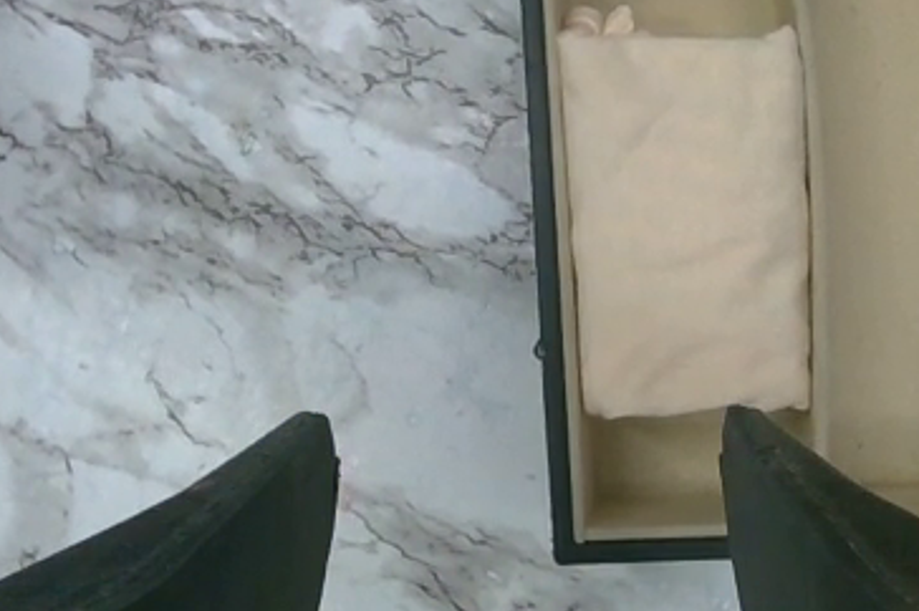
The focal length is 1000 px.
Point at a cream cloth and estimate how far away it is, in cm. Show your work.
Position in the image: (685, 127)
Opposite edges: (679, 39), (697, 410)
Size in the image = √((697 − 679)² + (410 − 39)²) = 371 px
Physical size ≈ 9.0 cm
Depth = focal length × physical size / size in the image = 1000 × 9.0 / 371 = 24.3 cm
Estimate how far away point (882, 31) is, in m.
0.277
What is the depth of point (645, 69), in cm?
24.1
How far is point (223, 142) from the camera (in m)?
0.305
